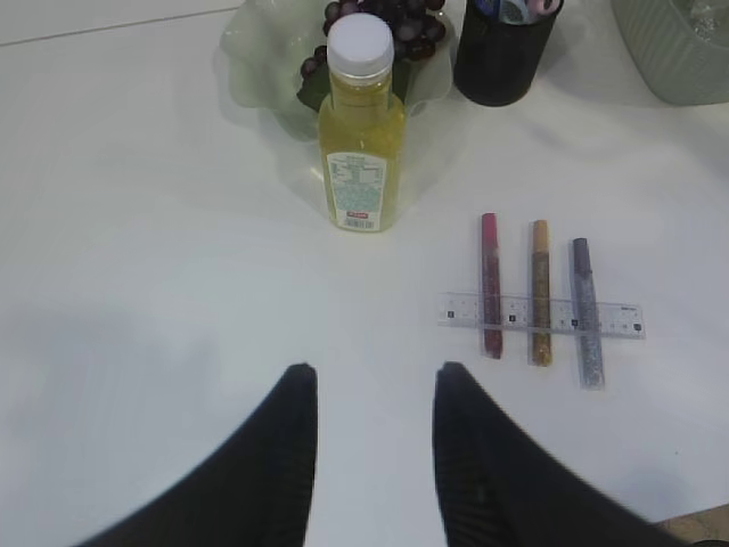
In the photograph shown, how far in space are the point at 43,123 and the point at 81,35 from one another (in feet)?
0.375

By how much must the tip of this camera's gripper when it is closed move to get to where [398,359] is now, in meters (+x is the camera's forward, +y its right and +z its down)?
(0.336, 0.025, 0.054)

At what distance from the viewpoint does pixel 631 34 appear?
0.568m

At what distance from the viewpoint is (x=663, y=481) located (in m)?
0.419

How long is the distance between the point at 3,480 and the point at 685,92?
66.9cm

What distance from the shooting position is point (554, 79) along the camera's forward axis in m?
0.574

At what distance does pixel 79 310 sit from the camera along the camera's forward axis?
475 millimetres

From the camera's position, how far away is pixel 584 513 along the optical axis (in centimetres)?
6.8

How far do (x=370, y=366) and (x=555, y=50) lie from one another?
15.15 inches

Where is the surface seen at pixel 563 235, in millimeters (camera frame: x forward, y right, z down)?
(502, 177, -17)

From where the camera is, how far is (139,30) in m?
0.602

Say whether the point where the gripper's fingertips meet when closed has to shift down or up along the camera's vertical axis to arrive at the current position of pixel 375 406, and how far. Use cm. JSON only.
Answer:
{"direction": "down", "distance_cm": 8.8}

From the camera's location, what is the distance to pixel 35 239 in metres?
0.502

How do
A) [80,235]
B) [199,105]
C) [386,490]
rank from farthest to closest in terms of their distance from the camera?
[199,105]
[80,235]
[386,490]

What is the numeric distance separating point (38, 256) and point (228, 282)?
6.69 inches

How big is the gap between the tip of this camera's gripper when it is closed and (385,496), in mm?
330

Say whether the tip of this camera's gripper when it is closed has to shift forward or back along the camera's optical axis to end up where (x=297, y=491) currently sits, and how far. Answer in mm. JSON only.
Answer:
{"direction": "back", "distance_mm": 24}

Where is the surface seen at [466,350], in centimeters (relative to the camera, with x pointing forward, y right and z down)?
(45.9, 8.3, 7.8)

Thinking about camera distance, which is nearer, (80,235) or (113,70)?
(80,235)

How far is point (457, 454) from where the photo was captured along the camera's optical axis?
95 mm

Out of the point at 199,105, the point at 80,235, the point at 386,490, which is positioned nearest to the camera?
the point at 386,490

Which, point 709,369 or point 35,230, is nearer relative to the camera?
point 709,369

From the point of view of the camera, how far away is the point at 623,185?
522 mm

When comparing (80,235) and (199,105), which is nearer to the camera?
(80,235)

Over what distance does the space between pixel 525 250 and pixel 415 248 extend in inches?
3.83

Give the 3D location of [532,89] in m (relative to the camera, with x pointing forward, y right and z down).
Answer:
(0.569, 0.169, -0.167)

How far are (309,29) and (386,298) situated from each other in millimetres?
301
